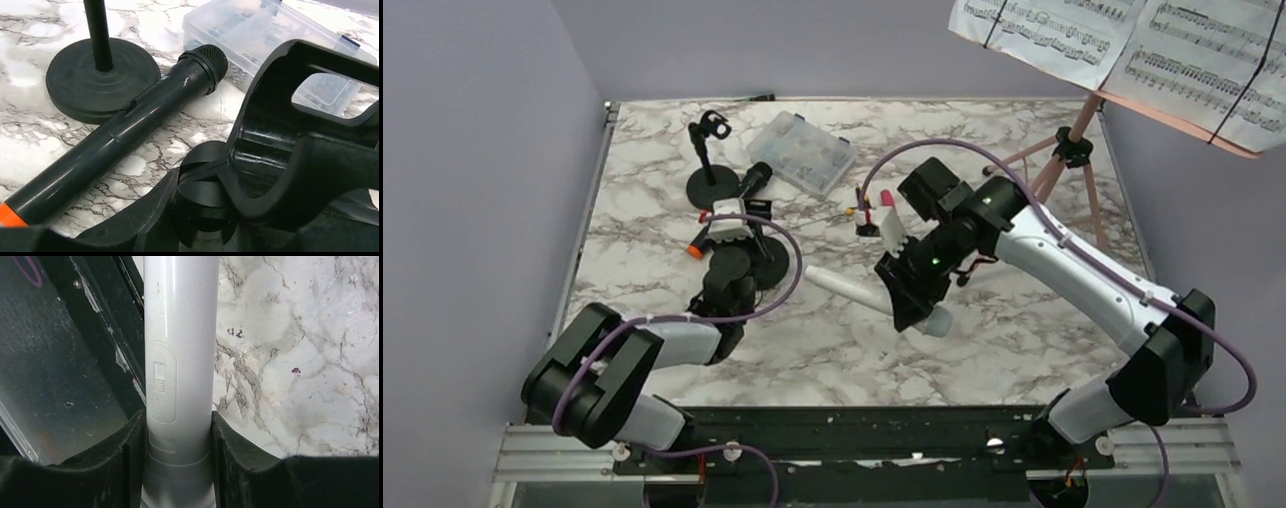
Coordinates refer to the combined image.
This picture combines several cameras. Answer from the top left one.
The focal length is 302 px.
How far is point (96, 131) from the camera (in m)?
0.247
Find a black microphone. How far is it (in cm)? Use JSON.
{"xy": [120, 142], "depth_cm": 24.6}
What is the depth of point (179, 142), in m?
0.292
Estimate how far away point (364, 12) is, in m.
0.522
